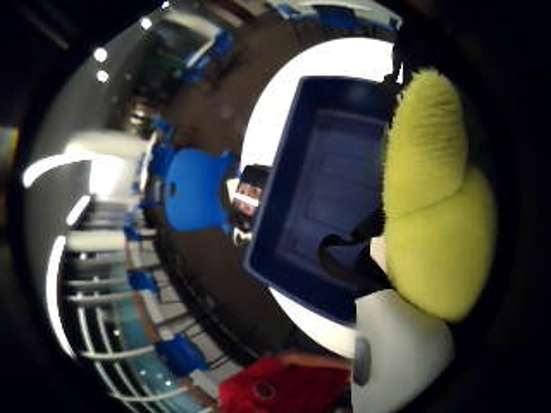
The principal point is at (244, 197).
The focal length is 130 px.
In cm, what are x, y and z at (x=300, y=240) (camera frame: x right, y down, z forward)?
(12.6, 9.6, 28.2)

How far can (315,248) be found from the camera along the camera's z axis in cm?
25.8

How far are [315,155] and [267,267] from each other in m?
0.27

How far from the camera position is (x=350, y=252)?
21.3 centimetres

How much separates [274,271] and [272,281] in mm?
35

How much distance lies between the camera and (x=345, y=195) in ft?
0.77

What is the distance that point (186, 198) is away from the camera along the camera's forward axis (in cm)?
65.4

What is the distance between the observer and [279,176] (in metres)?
0.25

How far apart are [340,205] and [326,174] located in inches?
2.90

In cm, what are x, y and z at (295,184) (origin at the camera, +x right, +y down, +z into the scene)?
(11.5, -2.9, 29.3)

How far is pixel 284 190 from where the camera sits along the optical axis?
0.895 feet

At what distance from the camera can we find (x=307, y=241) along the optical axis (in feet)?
0.89

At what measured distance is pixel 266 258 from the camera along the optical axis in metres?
0.29

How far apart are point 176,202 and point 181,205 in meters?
0.05

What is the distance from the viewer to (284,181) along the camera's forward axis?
0.26 m

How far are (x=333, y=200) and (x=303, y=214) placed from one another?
0.07 m

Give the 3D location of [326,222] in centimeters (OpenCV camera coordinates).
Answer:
(17.2, 5.4, 25.3)

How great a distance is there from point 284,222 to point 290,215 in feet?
0.07
